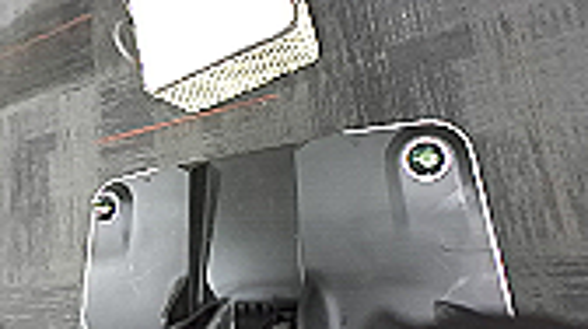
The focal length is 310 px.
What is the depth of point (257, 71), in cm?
70.7
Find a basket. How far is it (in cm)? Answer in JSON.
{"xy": [218, 43], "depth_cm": 62.9}
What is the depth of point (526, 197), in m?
0.570
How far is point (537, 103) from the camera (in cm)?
57.3
